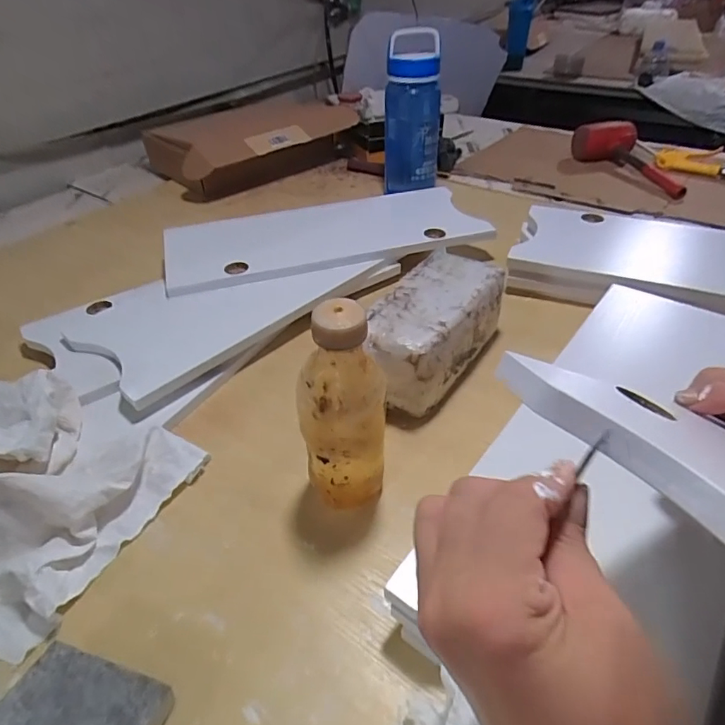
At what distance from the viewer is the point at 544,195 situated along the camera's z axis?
1085 millimetres

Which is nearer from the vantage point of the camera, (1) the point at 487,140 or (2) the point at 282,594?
(2) the point at 282,594

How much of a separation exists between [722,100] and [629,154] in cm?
83.6

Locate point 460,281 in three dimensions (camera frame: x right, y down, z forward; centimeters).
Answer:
(11.5, -9.5, 58.9)

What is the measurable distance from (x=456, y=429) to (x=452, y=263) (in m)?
0.214

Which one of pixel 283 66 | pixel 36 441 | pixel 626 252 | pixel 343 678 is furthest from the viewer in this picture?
pixel 283 66

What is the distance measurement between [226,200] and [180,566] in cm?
78.8

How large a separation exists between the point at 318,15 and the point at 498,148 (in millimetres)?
744

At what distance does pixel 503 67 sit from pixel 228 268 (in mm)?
1847

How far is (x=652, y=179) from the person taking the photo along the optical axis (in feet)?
3.659

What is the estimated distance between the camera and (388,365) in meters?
0.514

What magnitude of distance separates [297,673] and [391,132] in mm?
1140

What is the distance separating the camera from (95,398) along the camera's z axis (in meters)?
0.564

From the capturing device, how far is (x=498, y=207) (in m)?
1.099

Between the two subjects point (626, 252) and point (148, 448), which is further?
point (626, 252)

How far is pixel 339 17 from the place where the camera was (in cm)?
164.9

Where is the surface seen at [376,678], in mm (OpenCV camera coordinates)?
(10, 226, 357)

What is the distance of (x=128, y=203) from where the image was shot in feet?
3.481

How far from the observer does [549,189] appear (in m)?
1.105

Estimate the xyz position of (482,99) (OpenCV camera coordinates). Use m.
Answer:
(0.494, -1.085, 2.057)

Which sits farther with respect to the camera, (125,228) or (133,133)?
(133,133)

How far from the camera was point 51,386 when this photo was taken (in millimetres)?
489

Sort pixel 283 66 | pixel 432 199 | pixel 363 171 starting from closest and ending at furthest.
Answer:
pixel 432 199 → pixel 363 171 → pixel 283 66
